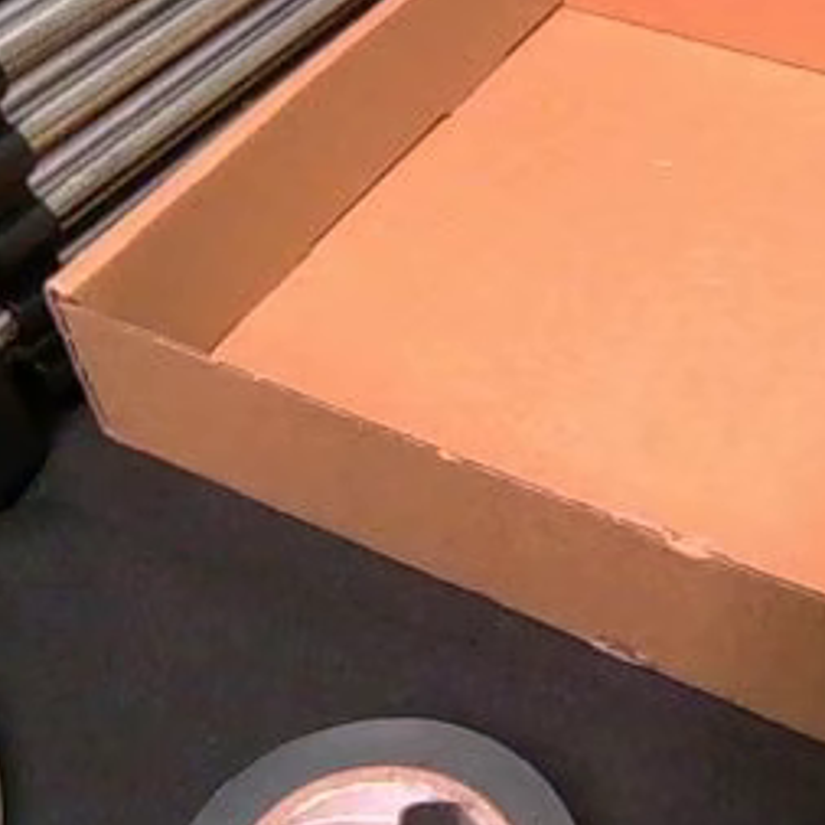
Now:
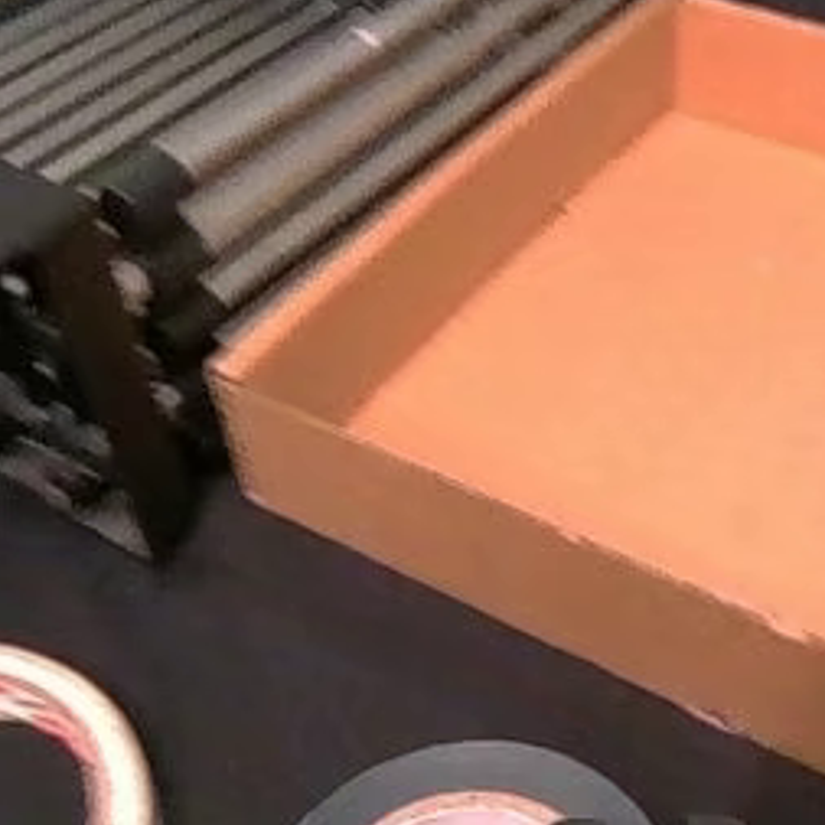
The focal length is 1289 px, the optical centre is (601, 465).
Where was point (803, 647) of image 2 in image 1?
[707, 566]
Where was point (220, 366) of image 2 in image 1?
[56, 286]
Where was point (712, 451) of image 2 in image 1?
[611, 363]
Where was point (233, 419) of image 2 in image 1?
[77, 345]
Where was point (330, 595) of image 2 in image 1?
[194, 534]
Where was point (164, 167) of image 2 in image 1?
out of view
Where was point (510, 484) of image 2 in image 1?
[391, 406]
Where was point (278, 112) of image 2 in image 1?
out of view
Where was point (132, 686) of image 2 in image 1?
out of view
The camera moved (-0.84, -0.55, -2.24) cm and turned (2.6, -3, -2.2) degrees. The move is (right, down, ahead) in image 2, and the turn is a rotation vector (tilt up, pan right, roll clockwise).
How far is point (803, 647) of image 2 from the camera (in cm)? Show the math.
In image 1: (707, 566)
Lens distortion: small
Without the rotation = (707, 566) rotated by (-2.6, 3, 2.2) degrees = (771, 631)
Disparity in x = 771 - 803 = -32 px
Pixels from centre = 771 - 601 = 170 px
Depth = (focal length * move right - pixels from centre * move ahead) / disparity = (1289 * (-0.84) - 170 * (-2.24)) / (-32) = (-1082.76 - (-380.8)) / (-32) = -701.96 / (-32) = 21.9 cm
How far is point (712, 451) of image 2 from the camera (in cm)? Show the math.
In image 1: (611, 363)
Lens distortion: small
Without the rotation = (611, 363) rotated by (-2.6, 3, 2.2) degrees = (681, 423)
Disparity in x = 681 - 712 = -31 px
Pixels from centre = 681 - 601 = 80 px
Depth = (focal length * move right - pixels from centre * move ahead) / disparity = (1289 * (-0.84) - 80 * (-2.24)) / (-31) = (-1082.76 - (-179.2)) / (-31) = -903.56 / (-31) = 29.1 cm
